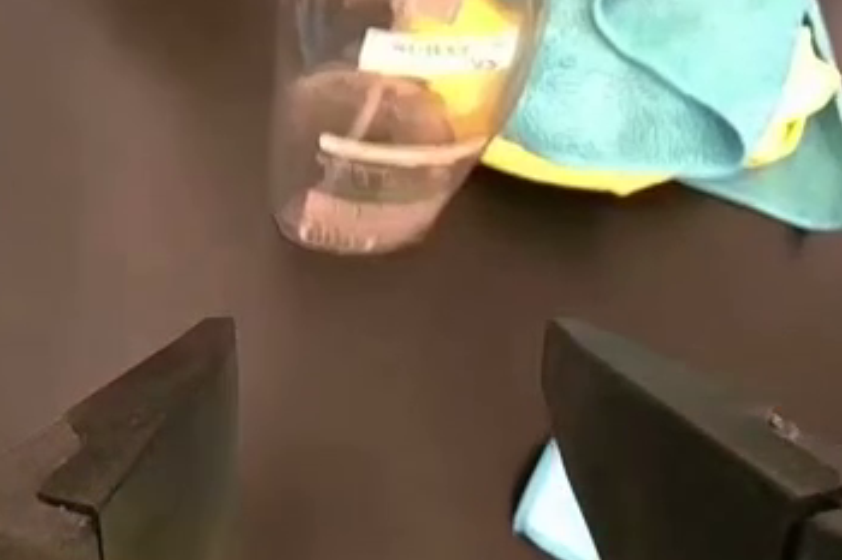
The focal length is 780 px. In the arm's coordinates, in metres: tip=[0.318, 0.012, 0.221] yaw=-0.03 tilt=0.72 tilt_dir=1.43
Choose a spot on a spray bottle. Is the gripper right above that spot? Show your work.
Spray bottle: at (390, 56)
Spot straight below the gripper: (301, 472)
Offset right in the picture: about 0.012 m
Offset up in the picture: about 0.090 m
Picture right, in the arm's axes = (cos(yaw), sin(yaw)) = (cos(-0.03), sin(-0.03)) = (1.000, -0.030)
Picture up, in the arm's axes = (-sin(yaw), cos(yaw)) = (0.030, 1.000)
Move = offset right * picture right + offset up * picture up = 0.012 * (1.000, -0.030) + 0.090 * (0.030, 1.000) = (0.015, 0.090) m
Target = tip + move = (0.318, 0.012) + (0.015, 0.090) = (0.333, 0.102) m
Distance to move = sqrt(0.015^2 + 0.090^2) = 0.091 m
Lined up (within 0.02 m)? 0.091 >= 0.02, so no
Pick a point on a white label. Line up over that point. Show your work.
White label: at (439, 46)
Spot straight below the gripper: (301, 472)
Offset right in the picture: about 0.022 m
Offset up in the picture: about 0.089 m
Picture right, in the arm's axes = (cos(yaw), sin(yaw)) = (cos(-0.03), sin(-0.03)) = (1.000, -0.030)
Picture up, in the arm's axes = (-sin(yaw), cos(yaw)) = (0.030, 1.000)
Move = offset right * picture right + offset up * picture up = 0.022 * (1.000, -0.030) + 0.089 * (0.030, 1.000) = (0.025, 0.088) m
Target = tip + move = (0.318, 0.012) + (0.025, 0.088) = (0.343, 0.100) m
Distance to move = sqrt(0.025^2 + 0.088^2) = 0.091 m
Lined up before the move (within 0.02 m)? 0.091 >= 0.02, so no
